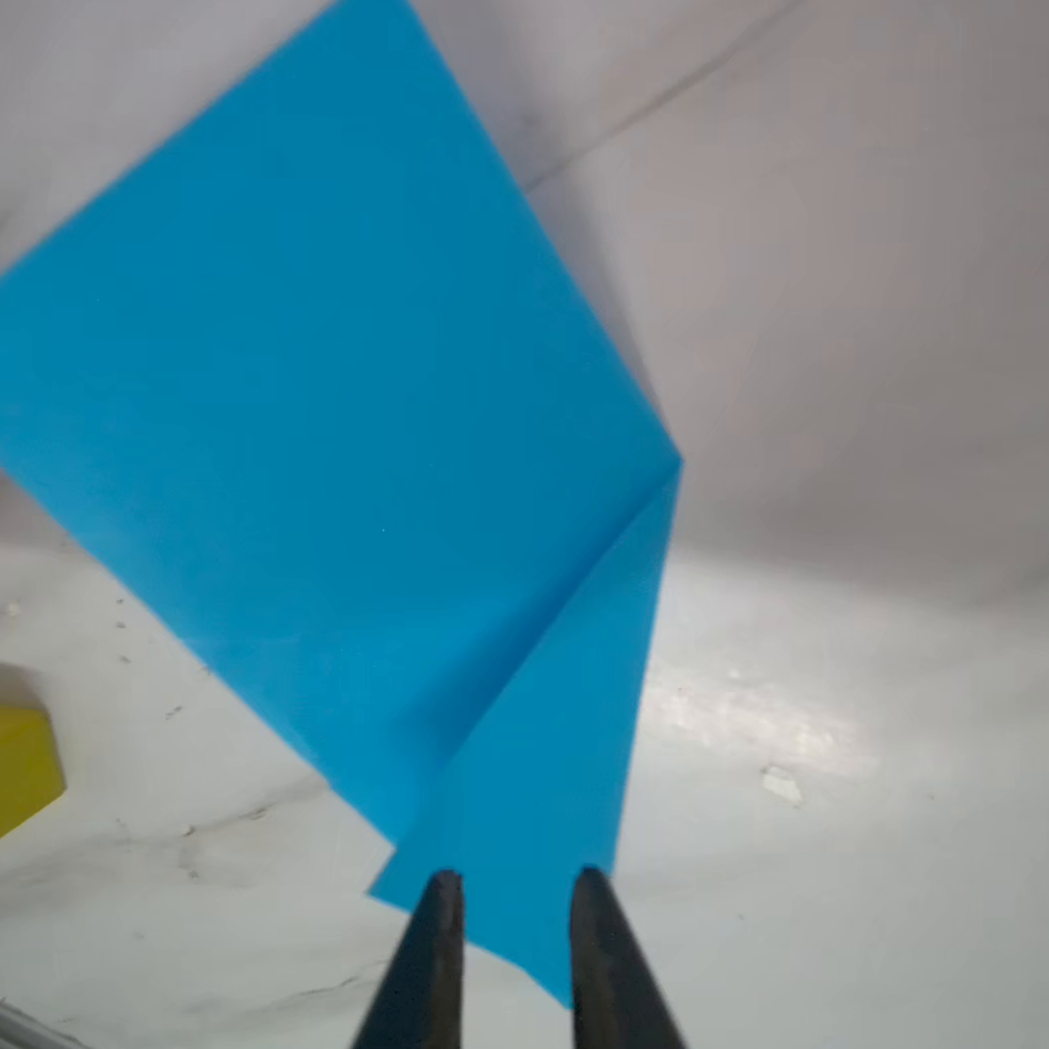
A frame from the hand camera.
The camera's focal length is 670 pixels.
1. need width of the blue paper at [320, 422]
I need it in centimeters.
9.7
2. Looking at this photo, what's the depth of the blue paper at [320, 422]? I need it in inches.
4.8
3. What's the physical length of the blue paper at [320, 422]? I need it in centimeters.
13.6
